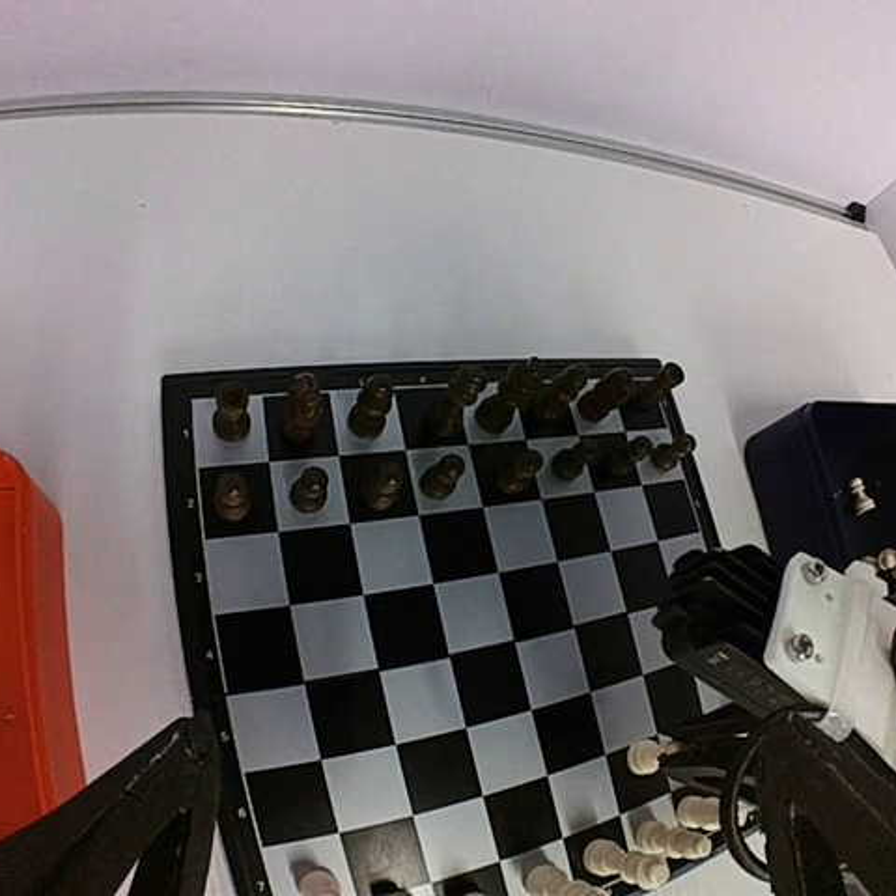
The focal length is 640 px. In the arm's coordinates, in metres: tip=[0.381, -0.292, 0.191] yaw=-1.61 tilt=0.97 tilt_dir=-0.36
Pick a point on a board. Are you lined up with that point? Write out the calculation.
Board: at (426, 676)
Where the gripper would land if lowered vertically: (319, 738)
Error right in the image ≈ 0.044 m
Error up in the image ≈ 0.029 m
Image right, in the arm's axes = (cos(yaw), sin(yaw)) = (cos(-1.61), sin(-1.61)) = (-0.039, -0.999)
Image up, in the arm's axes = (-sin(yaw), cos(yaw)) = (0.999, -0.039)
Move = error right * image right + error up * image up = 0.044 * (-0.039, -0.999) + 0.029 * (0.999, -0.039) = (0.027, -0.045) m
New position = tip + move = (0.381, -0.292) + (0.027, -0.045) = (0.408, -0.337) m
Length of the move = sqrt(0.027^2 + (-0.045)^2) = 0.052 m
Lined up (within 0.02 m)? 0.052 >= 0.02, so no
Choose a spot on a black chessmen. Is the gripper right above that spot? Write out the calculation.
Black chessmen: at (372, 406)
Where the gripper would land if lowered vertically: (319, 738)
Error right in the image ≈ 0.007 m
Error up in the image ≈ 0.135 m
Image right, in the arm's axes = (cos(yaw), sin(yaw)) = (cos(-1.61), sin(-1.61)) = (-0.039, -0.999)
Image up, in the arm's axes = (-sin(yaw), cos(yaw)) = (0.999, -0.039)
Move = error right * image right + error up * image up = 0.007 * (-0.039, -0.999) + 0.135 * (0.999, -0.039) = (0.135, -0.012) m
New position = tip + move = (0.381, -0.292) + (0.135, -0.012) = (0.516, -0.304) m
Length of the move = sqrt(0.135^2 + (-0.012)^2) = 0.136 m
Lined up (within 0.02 m)? 0.136 >= 0.02, so no
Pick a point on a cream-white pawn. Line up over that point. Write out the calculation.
Cream-white pawn: at (654, 839)
Where the gripper would land if lowered vertically: (319, 738)
Error right in the image ≈ 0.150 m
Error up in the image ≈ -0.051 m
Image right, in the arm's axes = (cos(yaw), sin(yaw)) = (cos(-1.61), sin(-1.61)) = (-0.039, -0.999)
Image up, in the arm's axes = (-sin(yaw), cos(yaw)) = (0.999, -0.039)
Move = error right * image right + error up * image up = 0.150 * (-0.039, -0.999) + (-0.051) * (0.999, -0.039) = (-0.057, -0.148) m
New position = tip + move = (0.381, -0.292) + (-0.057, -0.148) = (0.324, -0.440) m
Length of the move = sqrt((-0.057)^2 + (-0.148)^2) = 0.159 m
Lined up to begin with (within 0.02 m)? 0.159 >= 0.02, so no
